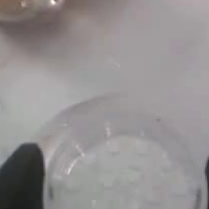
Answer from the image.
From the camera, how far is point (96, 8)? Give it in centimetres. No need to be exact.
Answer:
about 29 cm
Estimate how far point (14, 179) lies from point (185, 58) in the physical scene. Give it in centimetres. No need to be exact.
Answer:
about 19 cm
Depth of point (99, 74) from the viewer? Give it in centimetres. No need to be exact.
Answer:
about 27 cm
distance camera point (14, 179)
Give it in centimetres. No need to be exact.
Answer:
about 10 cm
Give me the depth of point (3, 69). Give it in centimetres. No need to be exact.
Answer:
about 27 cm
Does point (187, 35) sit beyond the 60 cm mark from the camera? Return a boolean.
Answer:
false
